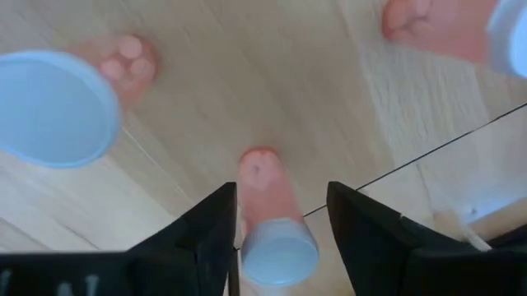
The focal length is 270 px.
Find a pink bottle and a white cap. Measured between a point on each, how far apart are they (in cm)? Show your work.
Pink bottle: pixel (473, 30), depth: about 7.3 cm
White cap: pixel (59, 101), depth: about 5.2 cm
Gap across the image: about 10.2 cm
Depth gap = 7.3 - 5.2 = 2.1 cm
Total distance = sqrt(gap across the image^2 + depth gap^2) = sqrt(10.2^2 + 2.1^2) = 10.4 cm
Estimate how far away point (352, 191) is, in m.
0.092
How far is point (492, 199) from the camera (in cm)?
24.7
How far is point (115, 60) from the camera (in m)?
0.106
